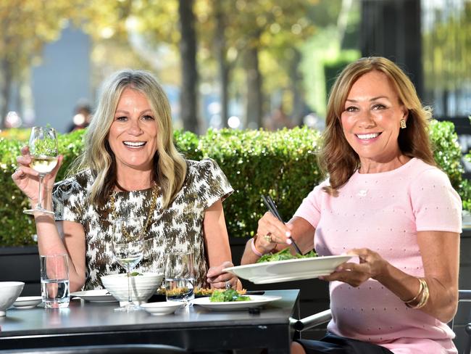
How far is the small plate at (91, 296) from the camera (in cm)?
610.7
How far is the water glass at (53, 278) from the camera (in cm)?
591.5
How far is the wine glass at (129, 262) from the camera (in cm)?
569.2
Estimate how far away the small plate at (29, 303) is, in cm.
608.6
